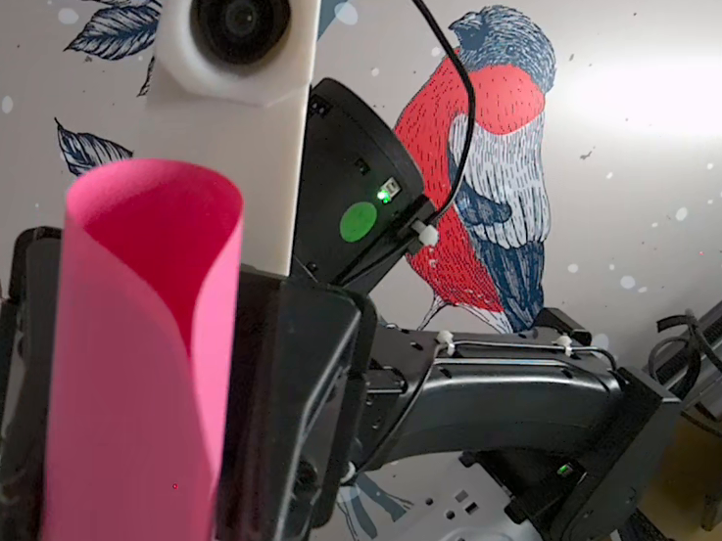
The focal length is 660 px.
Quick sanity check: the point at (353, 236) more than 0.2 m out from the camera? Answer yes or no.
yes
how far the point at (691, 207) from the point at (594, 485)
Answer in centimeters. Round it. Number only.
46
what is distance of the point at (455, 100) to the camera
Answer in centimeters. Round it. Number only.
76
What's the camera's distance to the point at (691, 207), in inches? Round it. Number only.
33
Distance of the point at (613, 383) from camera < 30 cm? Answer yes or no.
no
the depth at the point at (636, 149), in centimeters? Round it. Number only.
80
